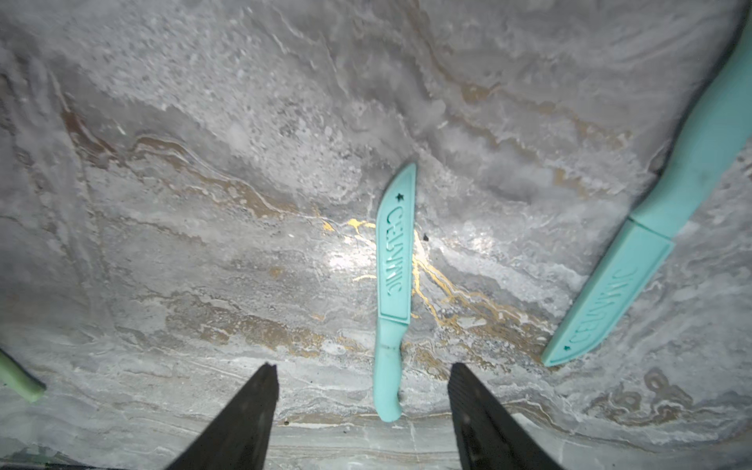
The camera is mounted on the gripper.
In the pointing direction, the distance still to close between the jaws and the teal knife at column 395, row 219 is 0.057 m.
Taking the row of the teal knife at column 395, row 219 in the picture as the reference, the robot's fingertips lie below it.
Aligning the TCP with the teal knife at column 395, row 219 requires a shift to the right.
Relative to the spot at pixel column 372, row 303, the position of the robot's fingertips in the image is lower.
